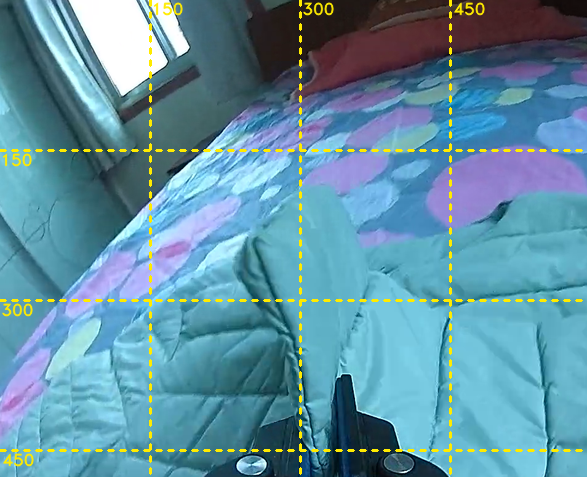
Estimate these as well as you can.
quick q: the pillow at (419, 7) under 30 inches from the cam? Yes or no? No.
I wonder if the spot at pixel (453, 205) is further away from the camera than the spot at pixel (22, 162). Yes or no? No.
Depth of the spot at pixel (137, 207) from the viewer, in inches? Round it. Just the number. 95
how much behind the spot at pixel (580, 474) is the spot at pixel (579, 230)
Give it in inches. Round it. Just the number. 4
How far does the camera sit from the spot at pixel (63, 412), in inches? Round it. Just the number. 10
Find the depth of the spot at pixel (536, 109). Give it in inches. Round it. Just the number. 16
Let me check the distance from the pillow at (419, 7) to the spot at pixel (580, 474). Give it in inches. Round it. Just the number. 50
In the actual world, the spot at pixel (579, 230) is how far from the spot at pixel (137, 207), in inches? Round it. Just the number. 100
